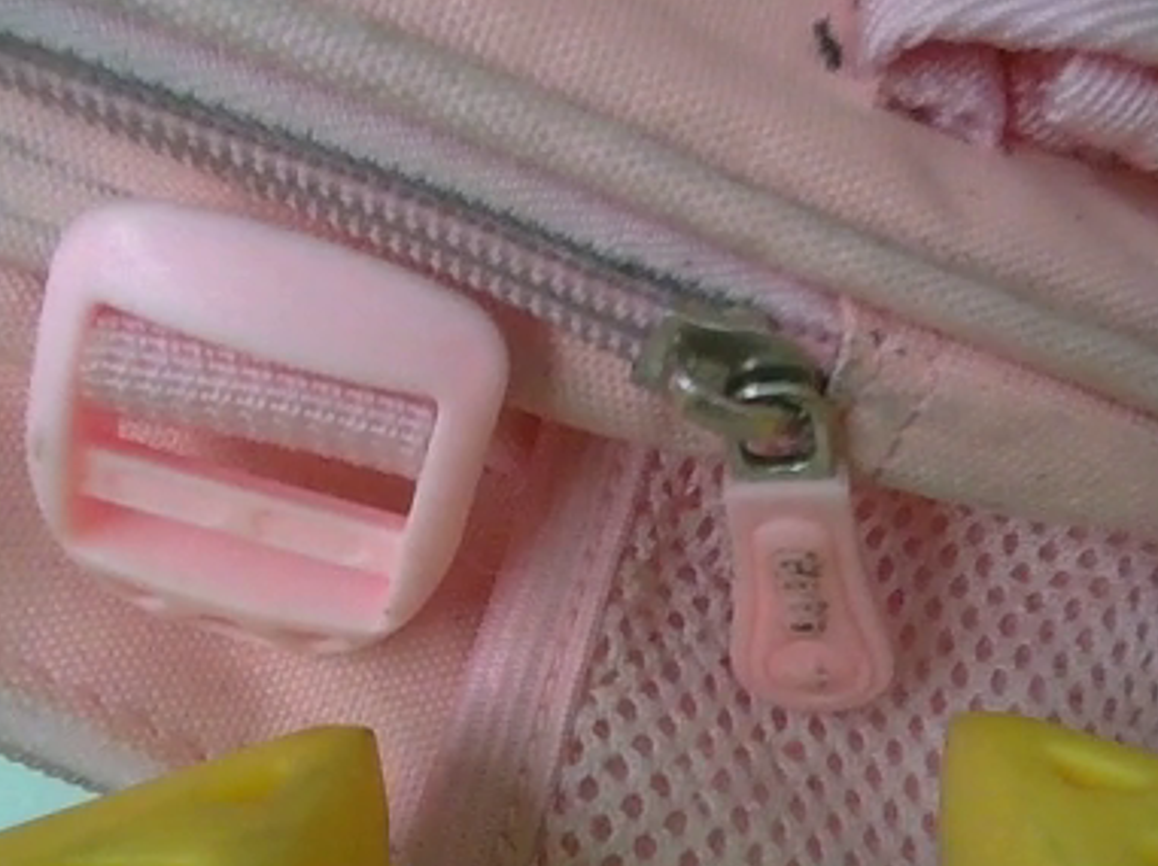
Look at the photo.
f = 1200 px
How wide is the pink plastic buckle at (272, 557), so I know how far to open the claw (cm)? -> 3.2 cm.
the depth at the bag (cm)? -> 8.4 cm.
